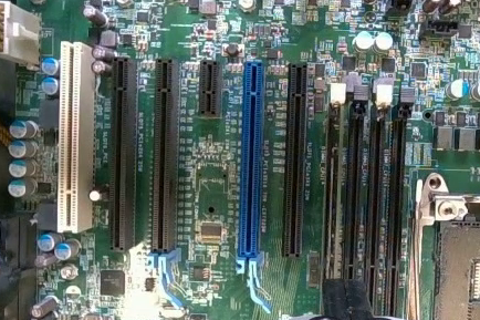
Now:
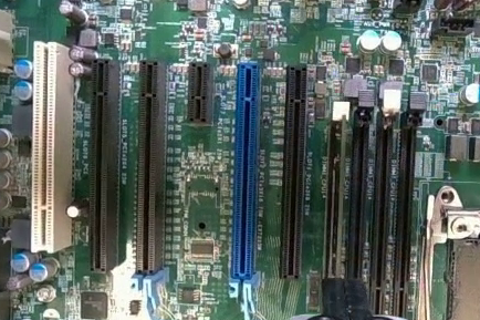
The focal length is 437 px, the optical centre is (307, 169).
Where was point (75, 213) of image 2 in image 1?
[97, 197]
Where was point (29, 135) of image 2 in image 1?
[54, 127]
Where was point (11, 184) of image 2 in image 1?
[37, 171]
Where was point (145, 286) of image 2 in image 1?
[160, 263]
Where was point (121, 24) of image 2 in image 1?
[138, 26]
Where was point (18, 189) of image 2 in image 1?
[43, 176]
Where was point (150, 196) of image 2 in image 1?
[165, 182]
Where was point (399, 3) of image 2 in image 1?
[391, 7]
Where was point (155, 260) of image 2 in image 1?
[169, 240]
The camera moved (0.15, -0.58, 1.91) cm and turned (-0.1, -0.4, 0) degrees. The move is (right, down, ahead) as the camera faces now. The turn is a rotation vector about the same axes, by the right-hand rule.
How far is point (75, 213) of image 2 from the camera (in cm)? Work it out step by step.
Same point in image 1: (97, 197)
Lens distortion: small
Corrected for the turn = (97, 197) rotated by (0.1, 0.4, 0) degrees = (101, 196)
Parallax in x = 101 - 75 = 26 px
Pixels from centre = 101 - 307 = -206 px
Depth = (focal length × move right - pixels from centre × move ahead) / parallax = (437 × 0.15 - (-206) × 1.91) / 26 = (65.55 - (-393.46)) / 26 = 459.01 / 26 = 17.7 cm
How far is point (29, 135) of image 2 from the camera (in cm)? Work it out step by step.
Same point in image 1: (54, 127)
Lens distortion: small
Corrected for the turn = (54, 127) rotated by (0.1, 0.4, 0) degrees = (58, 126)
Parallax in x = 58 - 29 = 29 px
Pixels from centre = 58 - 307 = -249 px
Depth = (focal length × move right - pixels from centre × move ahead) / parallax = (437 × 0.15 - (-249) × 1.91) / 29 = (65.55 - (-475.59)) / 29 = 541.14 / 29 = 18.7 cm
